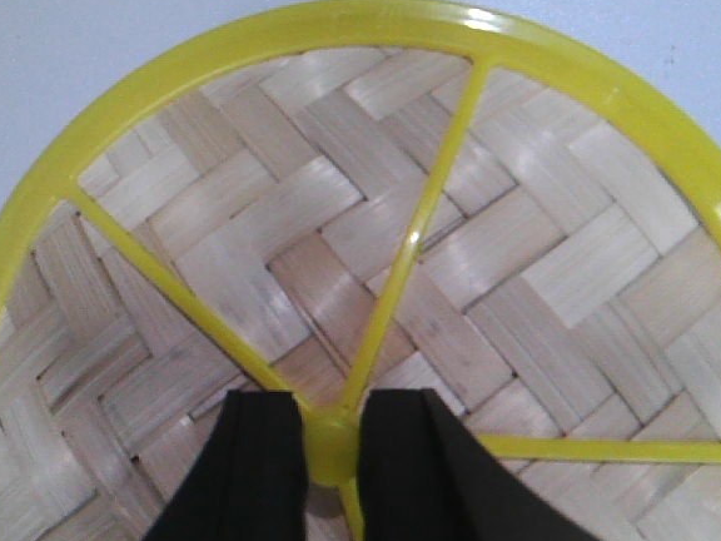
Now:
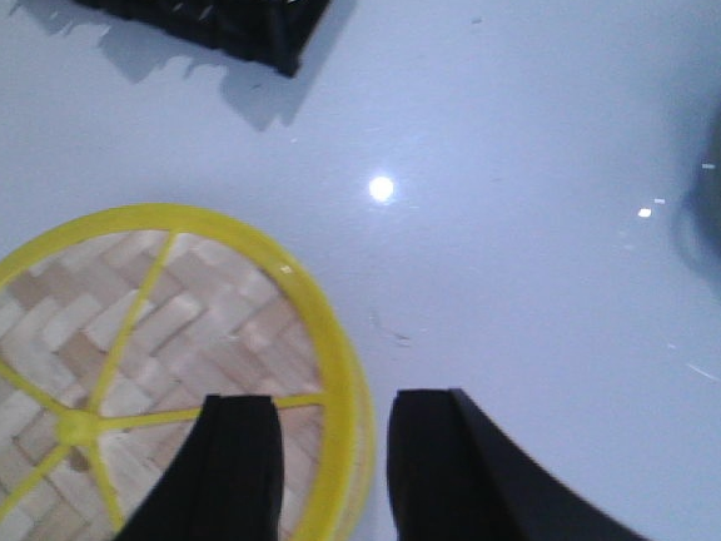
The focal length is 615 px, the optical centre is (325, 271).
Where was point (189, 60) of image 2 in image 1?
out of view
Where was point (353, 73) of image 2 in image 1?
out of view
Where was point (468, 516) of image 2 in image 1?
on the gripper
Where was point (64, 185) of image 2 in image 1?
out of view
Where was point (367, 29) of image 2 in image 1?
out of view
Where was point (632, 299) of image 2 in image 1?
out of view
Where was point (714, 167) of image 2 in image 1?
out of view
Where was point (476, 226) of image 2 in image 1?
out of view
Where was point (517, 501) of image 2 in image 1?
on the gripper
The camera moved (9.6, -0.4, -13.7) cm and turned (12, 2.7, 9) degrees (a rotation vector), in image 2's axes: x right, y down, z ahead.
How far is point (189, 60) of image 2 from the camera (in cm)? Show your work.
Same point in image 1: out of view, so can't triangulate
Estimated depth: about 49.4 cm
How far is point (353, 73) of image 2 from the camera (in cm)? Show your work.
Same point in image 1: out of view, so can't triangulate
Estimated depth: about 47.6 cm
